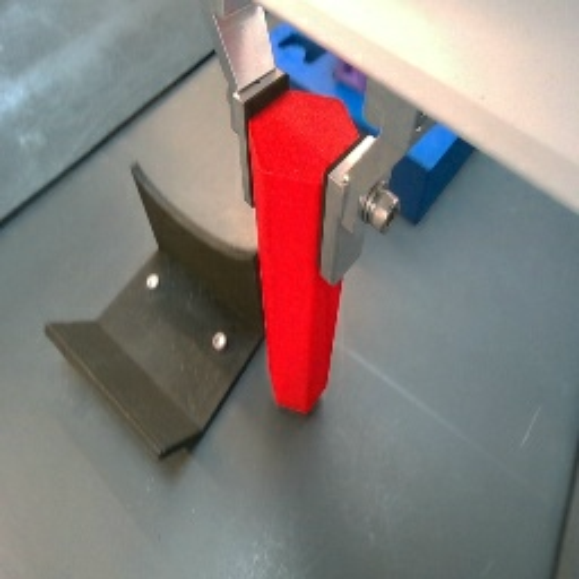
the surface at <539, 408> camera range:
244 millimeters
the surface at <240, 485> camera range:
230 millimeters
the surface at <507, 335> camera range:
270 millimeters
